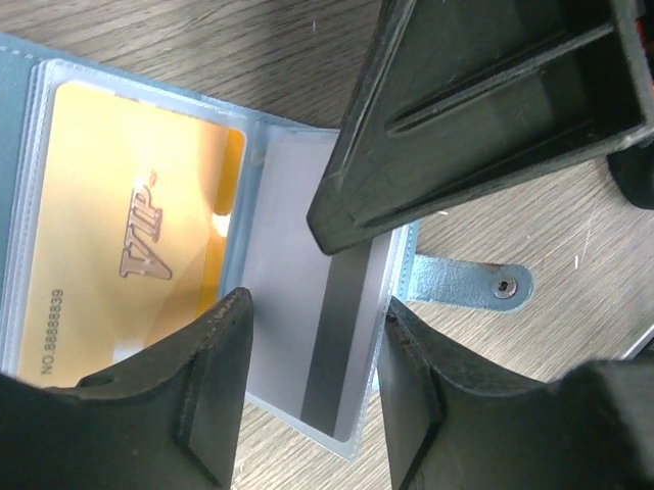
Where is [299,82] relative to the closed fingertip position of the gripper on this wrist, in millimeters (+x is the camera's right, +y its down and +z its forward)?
(-5, -78, 12)

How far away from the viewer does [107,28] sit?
4.99 inches

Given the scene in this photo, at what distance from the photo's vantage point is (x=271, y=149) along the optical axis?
155 millimetres

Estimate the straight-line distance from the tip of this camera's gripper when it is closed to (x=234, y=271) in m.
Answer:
0.030

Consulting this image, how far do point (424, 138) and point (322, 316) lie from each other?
60 millimetres

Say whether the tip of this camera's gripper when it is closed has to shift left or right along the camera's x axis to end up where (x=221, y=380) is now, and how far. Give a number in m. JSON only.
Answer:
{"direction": "left", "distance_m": 0.019}

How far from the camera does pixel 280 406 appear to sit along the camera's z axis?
14.2 centimetres

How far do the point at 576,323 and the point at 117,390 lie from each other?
29.6 cm

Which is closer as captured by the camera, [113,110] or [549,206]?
[113,110]

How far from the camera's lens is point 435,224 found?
0.207 m

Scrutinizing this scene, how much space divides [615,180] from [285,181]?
0.779 ft

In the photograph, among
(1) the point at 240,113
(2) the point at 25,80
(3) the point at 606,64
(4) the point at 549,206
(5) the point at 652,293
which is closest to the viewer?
(3) the point at 606,64

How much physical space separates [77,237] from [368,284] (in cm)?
8.7

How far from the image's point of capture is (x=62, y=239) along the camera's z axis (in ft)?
0.417

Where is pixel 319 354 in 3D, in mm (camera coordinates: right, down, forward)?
(-2, 33, 134)

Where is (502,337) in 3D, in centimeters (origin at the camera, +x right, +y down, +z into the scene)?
(9.8, 5.2, 24.8)

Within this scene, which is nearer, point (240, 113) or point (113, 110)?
point (113, 110)

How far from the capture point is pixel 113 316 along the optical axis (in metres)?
0.139

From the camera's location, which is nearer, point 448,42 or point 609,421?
point 609,421

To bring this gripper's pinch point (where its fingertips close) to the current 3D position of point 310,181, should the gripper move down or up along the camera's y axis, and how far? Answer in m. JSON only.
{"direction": "up", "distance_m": 0.039}

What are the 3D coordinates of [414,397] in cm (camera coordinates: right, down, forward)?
(1.7, 3.0, 8.7)

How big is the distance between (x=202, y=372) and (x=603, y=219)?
0.931 ft

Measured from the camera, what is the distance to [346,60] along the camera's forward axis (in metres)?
0.169

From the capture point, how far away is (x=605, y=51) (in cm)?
9.0

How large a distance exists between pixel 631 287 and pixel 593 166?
0.108 m

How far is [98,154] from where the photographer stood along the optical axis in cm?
12.8

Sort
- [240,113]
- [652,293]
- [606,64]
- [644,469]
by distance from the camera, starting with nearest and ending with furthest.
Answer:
[644,469]
[606,64]
[240,113]
[652,293]
